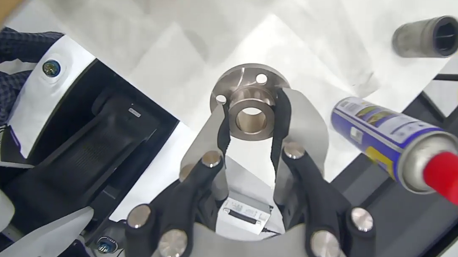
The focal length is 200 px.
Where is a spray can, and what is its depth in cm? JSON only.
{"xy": [389, 138], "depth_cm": 19.5}
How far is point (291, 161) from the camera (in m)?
0.085
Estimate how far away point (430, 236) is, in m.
0.634
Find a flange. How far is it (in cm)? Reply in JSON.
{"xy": [249, 93], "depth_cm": 12.8}
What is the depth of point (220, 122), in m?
0.111
